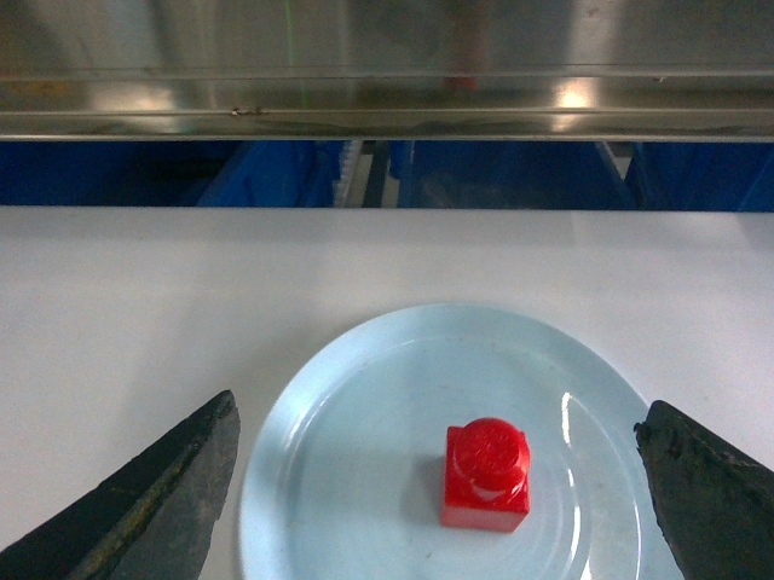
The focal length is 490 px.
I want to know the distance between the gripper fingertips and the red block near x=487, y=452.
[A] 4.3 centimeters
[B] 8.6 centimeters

B

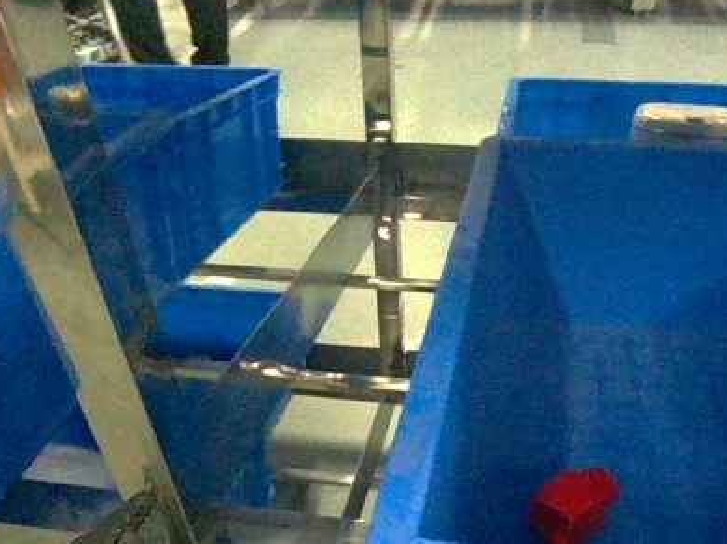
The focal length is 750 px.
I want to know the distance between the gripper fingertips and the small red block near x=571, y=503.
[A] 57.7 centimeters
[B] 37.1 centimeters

B

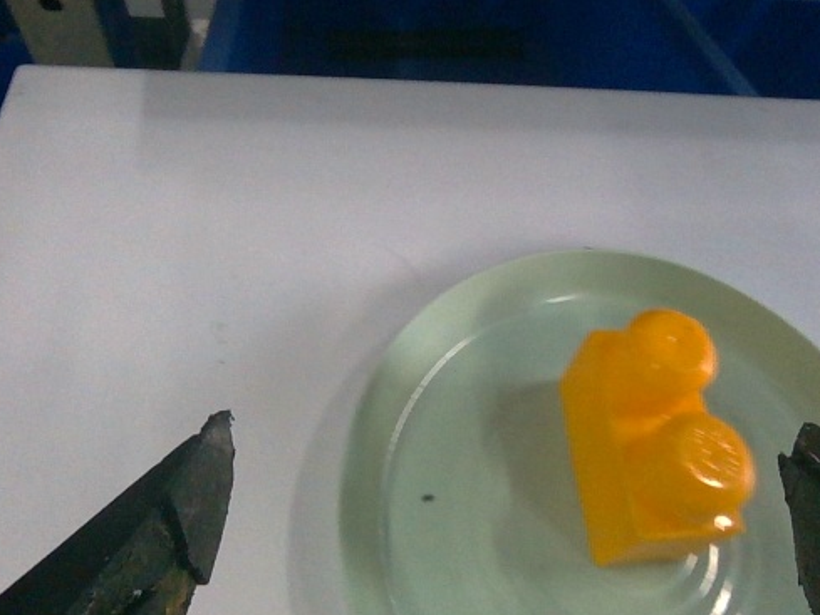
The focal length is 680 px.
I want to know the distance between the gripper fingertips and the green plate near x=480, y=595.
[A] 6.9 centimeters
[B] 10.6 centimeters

B

